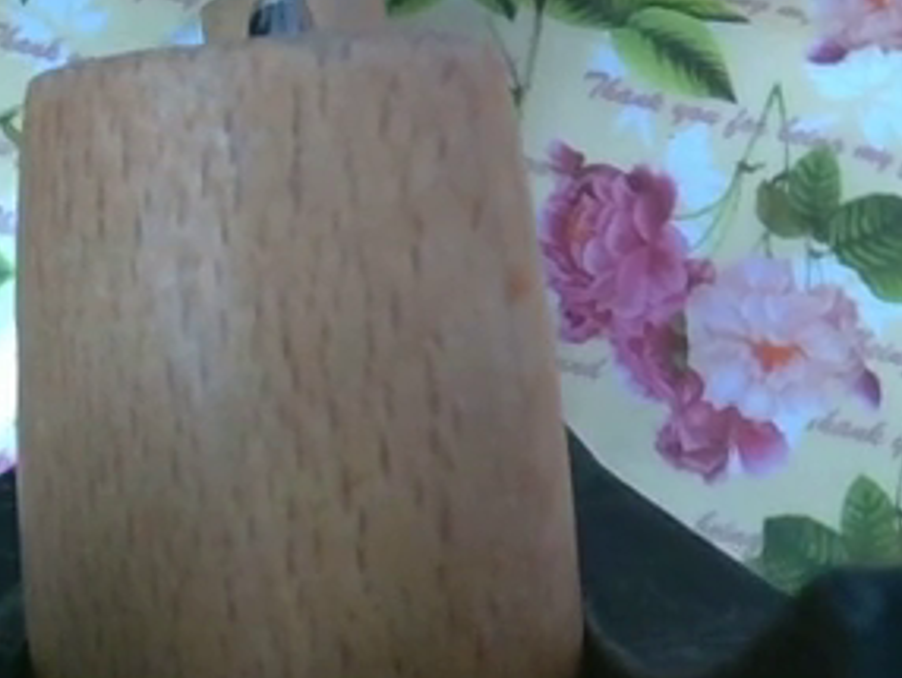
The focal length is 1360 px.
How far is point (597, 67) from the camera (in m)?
0.258
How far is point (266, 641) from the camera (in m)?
0.075
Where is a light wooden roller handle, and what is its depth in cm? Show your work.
Location: (294, 443)
Edges: (25, 528), (569, 496)
Apparent span = √((569 − 25)² + (528 − 496)²) = 545 px
Real span ≈ 3.3 cm
Distance = focal length × real span / apparent span = 1360 × 3.3 / 545 = 8.2 cm
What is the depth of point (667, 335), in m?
0.253
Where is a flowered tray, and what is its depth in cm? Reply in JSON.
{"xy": [840, 156], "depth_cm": 25.4}
